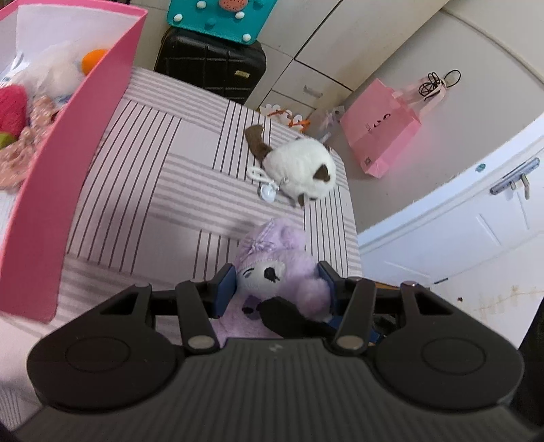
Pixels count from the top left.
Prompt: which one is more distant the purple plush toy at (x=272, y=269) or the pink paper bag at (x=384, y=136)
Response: pink paper bag

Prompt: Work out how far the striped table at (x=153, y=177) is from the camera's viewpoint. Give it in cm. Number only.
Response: 23.4

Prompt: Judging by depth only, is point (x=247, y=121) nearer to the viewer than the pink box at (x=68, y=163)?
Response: no

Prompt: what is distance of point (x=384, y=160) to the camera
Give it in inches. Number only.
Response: 31.0

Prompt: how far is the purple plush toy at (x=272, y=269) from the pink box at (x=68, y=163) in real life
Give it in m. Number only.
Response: 0.157

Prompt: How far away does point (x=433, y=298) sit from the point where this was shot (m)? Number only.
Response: 0.079

